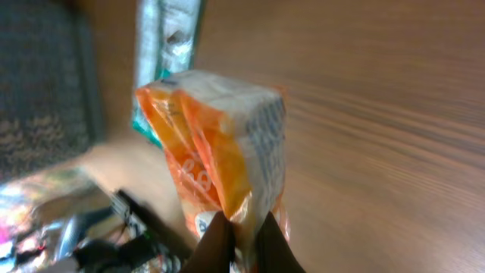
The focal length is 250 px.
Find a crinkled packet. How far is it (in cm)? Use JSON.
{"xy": [214, 114], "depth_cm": 7.5}
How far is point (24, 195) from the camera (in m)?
2.099
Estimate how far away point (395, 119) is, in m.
0.205
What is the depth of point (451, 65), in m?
0.175
